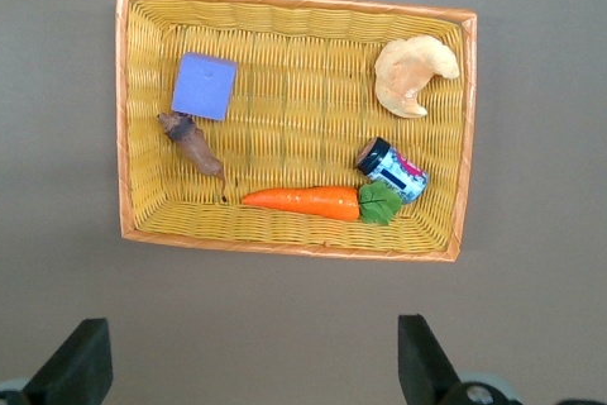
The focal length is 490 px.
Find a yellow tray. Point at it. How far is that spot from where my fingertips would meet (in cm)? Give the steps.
Where the fingertips would meet: at (256, 323), depth: about 16.4 cm
Yellow tray: at (134, 118), depth: about 55.0 cm
Ahead = object depth - fingertip depth = 55.0 - 16.4 = 38.6 cm
Right of the fingertips: about -16.2 cm
Down from the fingertips: about -9.0 cm
Distance = sqrt(ahead^2 + right^2 + down^2) = sqrt(38.6^2 + (-16.2)^2 + (-9.0)^2) = 42.8 cm
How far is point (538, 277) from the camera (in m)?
0.632
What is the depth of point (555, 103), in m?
0.603
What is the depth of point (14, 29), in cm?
59.2
